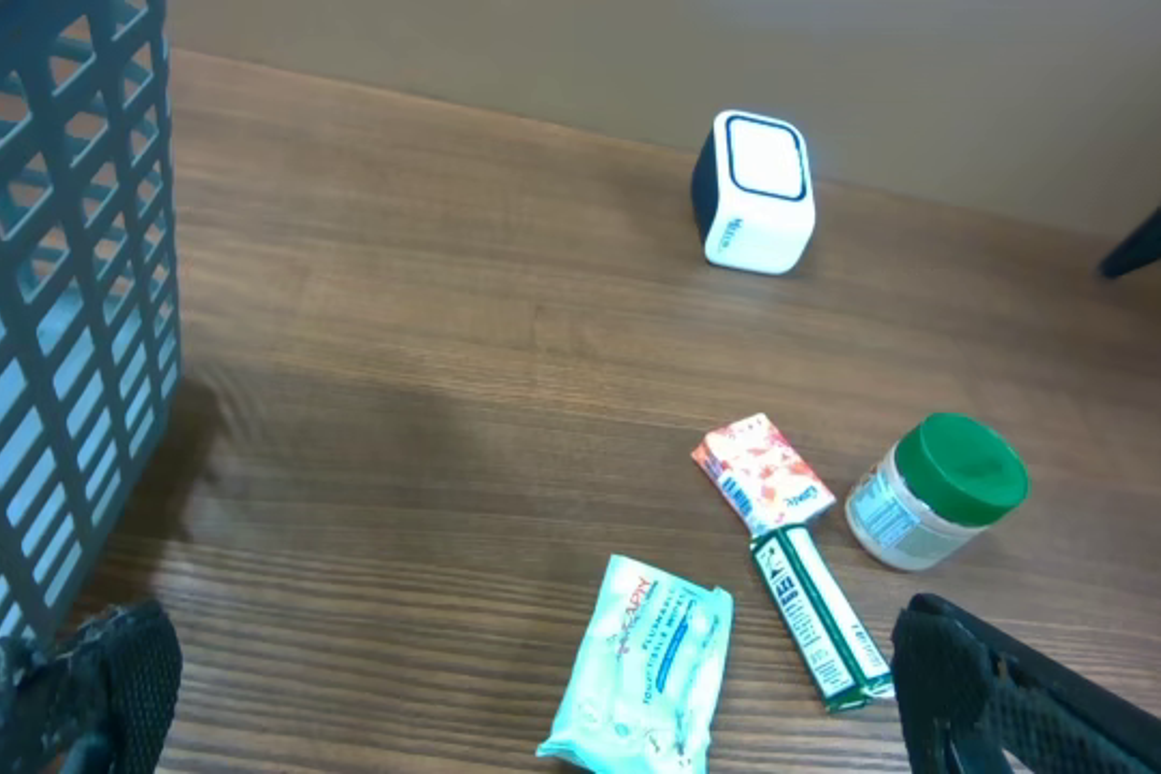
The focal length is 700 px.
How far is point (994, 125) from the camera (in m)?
0.716
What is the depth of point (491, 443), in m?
0.432
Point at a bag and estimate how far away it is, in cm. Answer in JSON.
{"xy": [631, 727], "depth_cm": 30.7}
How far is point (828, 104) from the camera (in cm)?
69.9
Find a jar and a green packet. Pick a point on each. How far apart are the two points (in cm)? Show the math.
Jar: at (947, 482), depth ≈ 37.4 cm
Green packet: at (846, 663), depth ≈ 35.6 cm
Offset in the image plane ≈ 11.0 cm
Depth offset = 37.4 − 35.6 = 1.8 cm
Straight-line distance = √(offset in the image plane² + depth offset²) = √(11.0² + 1.8²) = 11.1 cm
